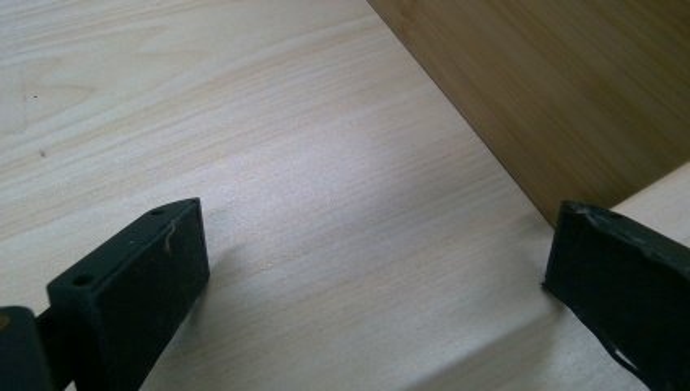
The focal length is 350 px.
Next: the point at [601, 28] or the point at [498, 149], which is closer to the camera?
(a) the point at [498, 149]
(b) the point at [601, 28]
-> (b) the point at [601, 28]
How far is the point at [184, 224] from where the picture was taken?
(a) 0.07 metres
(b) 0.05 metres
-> (a) 0.07 metres
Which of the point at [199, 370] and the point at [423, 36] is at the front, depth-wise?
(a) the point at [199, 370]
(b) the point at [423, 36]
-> (a) the point at [199, 370]
